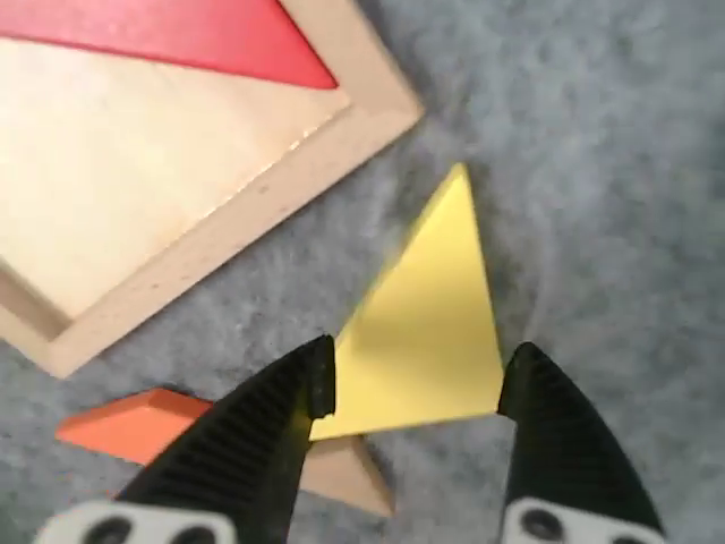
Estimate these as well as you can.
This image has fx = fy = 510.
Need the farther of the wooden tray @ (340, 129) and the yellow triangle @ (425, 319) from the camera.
yellow triangle
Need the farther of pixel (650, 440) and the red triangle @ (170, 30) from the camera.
pixel (650, 440)
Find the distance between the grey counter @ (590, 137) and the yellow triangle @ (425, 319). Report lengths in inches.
2.1
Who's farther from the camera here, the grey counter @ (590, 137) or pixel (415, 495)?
pixel (415, 495)
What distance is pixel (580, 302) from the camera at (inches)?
4.9
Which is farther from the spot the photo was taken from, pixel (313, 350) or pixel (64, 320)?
pixel (64, 320)
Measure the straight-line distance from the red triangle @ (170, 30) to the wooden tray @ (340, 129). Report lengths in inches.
1.4
